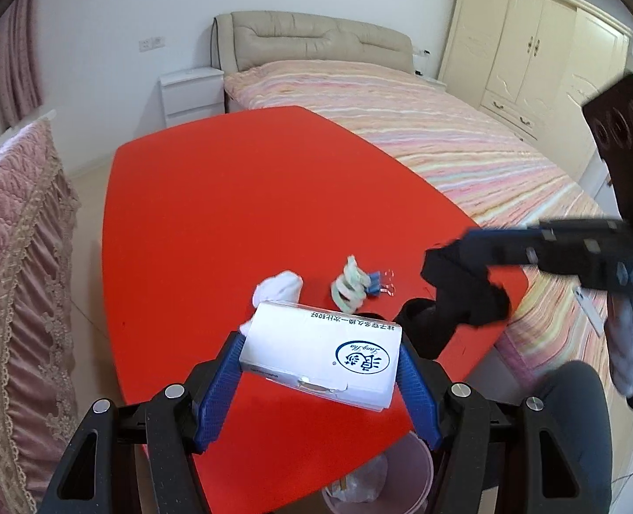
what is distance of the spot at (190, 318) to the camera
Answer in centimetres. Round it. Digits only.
23
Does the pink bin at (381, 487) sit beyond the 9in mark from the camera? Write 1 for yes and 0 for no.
1
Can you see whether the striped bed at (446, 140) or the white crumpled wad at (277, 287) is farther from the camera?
striped bed
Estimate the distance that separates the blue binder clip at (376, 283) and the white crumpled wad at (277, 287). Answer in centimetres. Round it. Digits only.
11
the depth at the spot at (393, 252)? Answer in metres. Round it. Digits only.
0.32
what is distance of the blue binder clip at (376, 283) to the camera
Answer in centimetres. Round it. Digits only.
28
